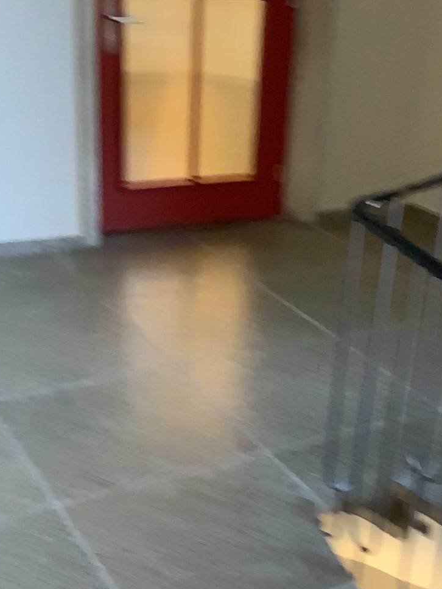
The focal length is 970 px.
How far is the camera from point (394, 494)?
262 centimetres

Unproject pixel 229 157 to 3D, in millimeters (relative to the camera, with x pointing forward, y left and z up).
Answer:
(5066, -49, 693)

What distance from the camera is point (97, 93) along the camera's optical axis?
454cm

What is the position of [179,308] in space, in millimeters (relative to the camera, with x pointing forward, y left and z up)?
(4130, 173, -60)

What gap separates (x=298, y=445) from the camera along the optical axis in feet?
10.1

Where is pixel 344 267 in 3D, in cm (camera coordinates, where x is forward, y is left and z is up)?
(468, -59, 13)

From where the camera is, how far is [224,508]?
275 centimetres

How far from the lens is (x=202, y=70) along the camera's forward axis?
4.83 metres

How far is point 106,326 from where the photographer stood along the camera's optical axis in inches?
154

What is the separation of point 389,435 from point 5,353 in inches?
57.1

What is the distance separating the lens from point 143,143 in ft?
15.8

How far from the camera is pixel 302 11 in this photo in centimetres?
492

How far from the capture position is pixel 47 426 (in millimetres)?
3146
